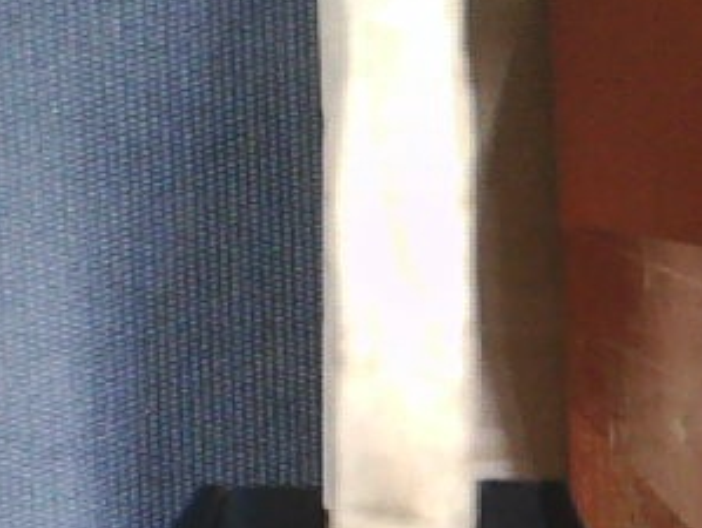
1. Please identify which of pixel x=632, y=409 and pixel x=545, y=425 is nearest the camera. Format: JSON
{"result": "pixel x=632, y=409"}
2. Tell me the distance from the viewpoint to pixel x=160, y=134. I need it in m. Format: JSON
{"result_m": 0.262}
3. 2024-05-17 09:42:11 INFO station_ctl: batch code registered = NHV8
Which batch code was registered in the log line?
NHV8
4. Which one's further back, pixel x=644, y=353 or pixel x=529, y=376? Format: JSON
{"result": "pixel x=529, y=376"}
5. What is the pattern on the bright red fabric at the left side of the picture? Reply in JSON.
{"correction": "The fabric-like surface at the left is blue, not bright red", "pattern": "fine woven or ribbed texture"}
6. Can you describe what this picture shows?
A blurry close-up shows a textured blue surface on the left, an overexposed whitish strip down the middle, a shadowed brownish band beside it, and a reddish-brown surface on the right, with dark shapes along the bottom edge.
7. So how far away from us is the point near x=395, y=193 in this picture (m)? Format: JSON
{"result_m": 0.081}
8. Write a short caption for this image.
Close-up of a bright pale strip between colored surfaces
